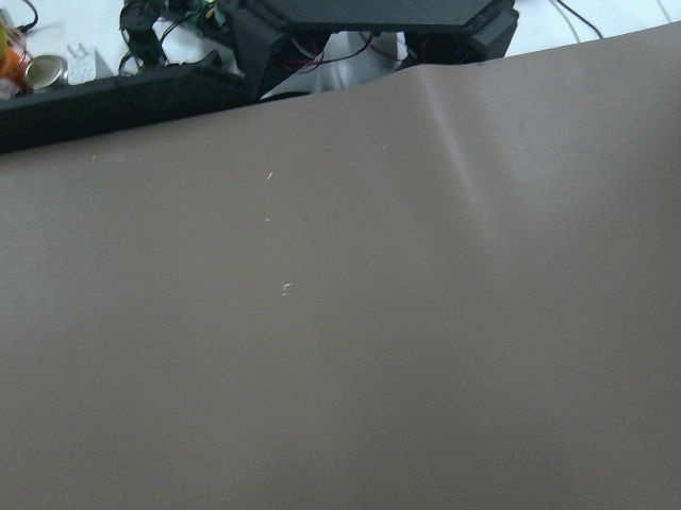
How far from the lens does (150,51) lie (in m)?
0.50

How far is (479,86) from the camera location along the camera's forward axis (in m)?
0.46

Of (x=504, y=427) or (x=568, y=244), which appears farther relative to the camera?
(x=568, y=244)

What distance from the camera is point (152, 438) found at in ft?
1.19

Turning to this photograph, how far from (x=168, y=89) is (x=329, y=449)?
322 millimetres

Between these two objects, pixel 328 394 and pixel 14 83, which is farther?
pixel 14 83

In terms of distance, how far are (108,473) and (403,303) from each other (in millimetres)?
251

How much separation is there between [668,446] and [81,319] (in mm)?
450

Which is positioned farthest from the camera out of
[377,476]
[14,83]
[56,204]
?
[14,83]

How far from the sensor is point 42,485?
35.5cm

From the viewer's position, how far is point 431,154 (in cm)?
43.5

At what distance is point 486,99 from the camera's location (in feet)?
1.49

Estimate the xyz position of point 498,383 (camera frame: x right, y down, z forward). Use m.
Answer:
(0.117, 0.093, 0.367)

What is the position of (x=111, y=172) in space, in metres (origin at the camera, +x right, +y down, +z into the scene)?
(-0.205, -0.077, 0.442)

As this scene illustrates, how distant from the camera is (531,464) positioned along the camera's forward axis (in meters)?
0.35

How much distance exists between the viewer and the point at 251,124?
0.45m

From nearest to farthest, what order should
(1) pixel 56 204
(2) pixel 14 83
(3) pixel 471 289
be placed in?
(3) pixel 471 289, (1) pixel 56 204, (2) pixel 14 83

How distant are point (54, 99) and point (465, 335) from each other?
15.10 inches

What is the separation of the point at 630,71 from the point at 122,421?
20.84 inches

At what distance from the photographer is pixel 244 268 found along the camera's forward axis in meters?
0.41

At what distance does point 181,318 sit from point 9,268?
0.16 meters

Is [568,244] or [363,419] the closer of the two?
[363,419]

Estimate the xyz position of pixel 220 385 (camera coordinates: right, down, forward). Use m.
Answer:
(-0.091, 0.096, 0.374)
